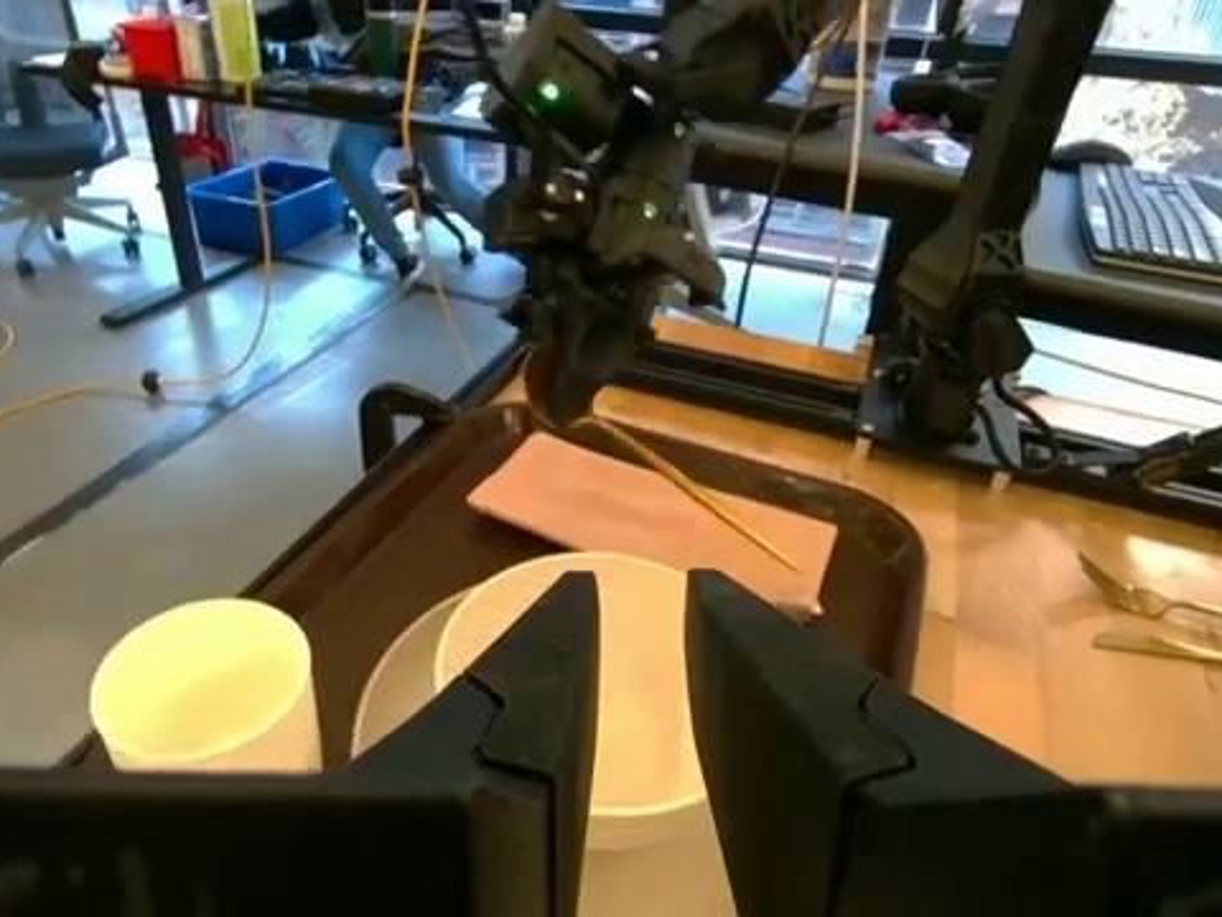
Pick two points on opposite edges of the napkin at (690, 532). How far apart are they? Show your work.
Physical size: about 24.1 cm
Opposite edges: (495, 472), (823, 574)
Apparent size = sqrt((823 - 495)^2 + (574 - 472)^2) = 343 px
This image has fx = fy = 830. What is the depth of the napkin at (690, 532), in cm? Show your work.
Depth = focal length * physical size / apparent size = 830 * 24.1 / 343 = 58.3 cm
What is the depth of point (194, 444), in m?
2.104
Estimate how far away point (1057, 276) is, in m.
0.858
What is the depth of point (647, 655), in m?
0.418
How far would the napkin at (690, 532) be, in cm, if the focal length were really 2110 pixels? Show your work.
Depth = focal length * physical size / apparent size = 2110 * 24.1 / 343 = 148.3 cm
